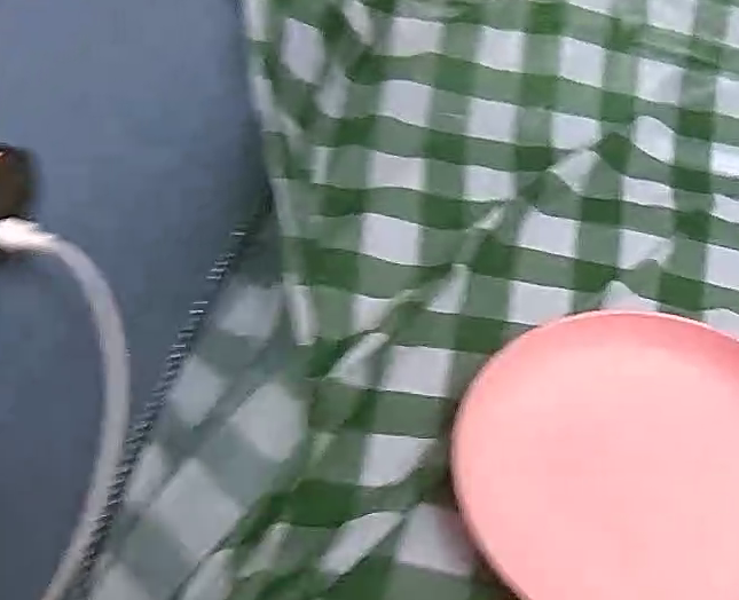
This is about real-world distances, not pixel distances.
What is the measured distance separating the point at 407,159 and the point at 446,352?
152 mm

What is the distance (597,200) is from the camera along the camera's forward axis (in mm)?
526

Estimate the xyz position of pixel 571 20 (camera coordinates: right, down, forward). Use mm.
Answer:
(135, -206, 581)

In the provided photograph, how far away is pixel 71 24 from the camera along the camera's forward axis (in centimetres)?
39.7

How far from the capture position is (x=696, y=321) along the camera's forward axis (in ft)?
1.38

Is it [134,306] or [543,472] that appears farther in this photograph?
[543,472]

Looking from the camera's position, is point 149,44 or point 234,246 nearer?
point 149,44

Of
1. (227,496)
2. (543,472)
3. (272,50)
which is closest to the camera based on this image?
(227,496)

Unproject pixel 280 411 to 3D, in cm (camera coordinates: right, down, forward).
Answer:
(-4.0, 4.9, 37.8)

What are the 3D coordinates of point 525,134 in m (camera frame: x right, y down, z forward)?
(0.101, -0.114, 0.564)

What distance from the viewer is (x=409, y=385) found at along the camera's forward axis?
1.399ft

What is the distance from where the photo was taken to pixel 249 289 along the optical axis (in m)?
0.44

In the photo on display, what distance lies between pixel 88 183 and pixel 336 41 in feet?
0.79

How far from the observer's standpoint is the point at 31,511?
27.0 cm

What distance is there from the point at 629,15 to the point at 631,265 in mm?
216

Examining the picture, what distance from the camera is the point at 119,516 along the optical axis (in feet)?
1.08

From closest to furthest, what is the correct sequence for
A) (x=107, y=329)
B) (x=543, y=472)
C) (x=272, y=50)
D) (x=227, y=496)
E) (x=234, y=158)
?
(x=107, y=329)
(x=227, y=496)
(x=543, y=472)
(x=234, y=158)
(x=272, y=50)

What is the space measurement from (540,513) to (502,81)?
32.4 cm

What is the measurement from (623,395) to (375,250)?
16.3 centimetres

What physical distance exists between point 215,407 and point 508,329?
0.17 metres

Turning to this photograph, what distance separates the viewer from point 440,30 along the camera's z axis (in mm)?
578

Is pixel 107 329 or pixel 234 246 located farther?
pixel 234 246

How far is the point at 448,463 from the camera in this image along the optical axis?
1.271 feet
